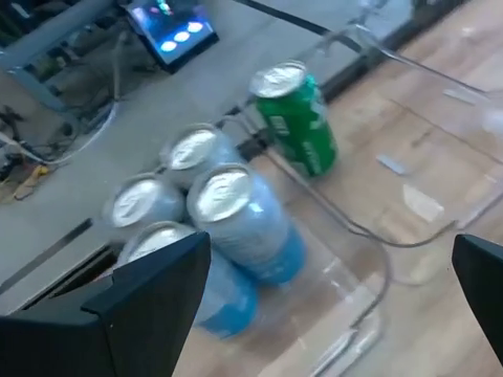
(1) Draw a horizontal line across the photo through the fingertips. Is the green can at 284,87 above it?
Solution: Yep.
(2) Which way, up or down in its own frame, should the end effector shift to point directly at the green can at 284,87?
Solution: The gripper should go up.
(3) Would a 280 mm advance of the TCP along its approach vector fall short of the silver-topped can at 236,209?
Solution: nope
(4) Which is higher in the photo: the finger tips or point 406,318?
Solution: In the photo, the finger tips appear higher than point 406,318.
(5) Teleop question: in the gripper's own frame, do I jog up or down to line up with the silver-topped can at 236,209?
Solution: Move the gripper down.
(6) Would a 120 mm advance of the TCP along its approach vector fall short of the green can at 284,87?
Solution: yep
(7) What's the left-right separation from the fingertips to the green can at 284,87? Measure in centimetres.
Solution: Should be 2.7 cm left.
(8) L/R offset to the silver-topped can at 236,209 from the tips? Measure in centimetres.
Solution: Around 5.9 cm left.
